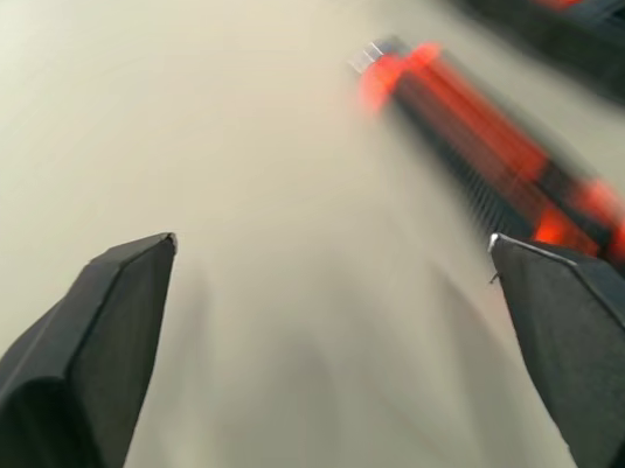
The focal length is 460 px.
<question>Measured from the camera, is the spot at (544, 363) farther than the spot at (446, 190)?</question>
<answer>Nope.</answer>
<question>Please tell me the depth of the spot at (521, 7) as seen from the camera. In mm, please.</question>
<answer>About 191 mm.</answer>
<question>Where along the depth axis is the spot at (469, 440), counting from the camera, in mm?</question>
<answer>About 109 mm.</answer>
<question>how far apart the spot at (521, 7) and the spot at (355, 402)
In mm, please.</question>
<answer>About 174 mm.</answer>
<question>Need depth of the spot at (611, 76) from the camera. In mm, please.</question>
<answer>About 178 mm.</answer>
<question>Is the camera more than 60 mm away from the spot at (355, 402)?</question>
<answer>Yep.</answer>
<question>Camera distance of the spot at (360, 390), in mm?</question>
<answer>About 117 mm.</answer>
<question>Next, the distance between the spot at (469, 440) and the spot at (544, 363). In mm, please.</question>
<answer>About 36 mm.</answer>
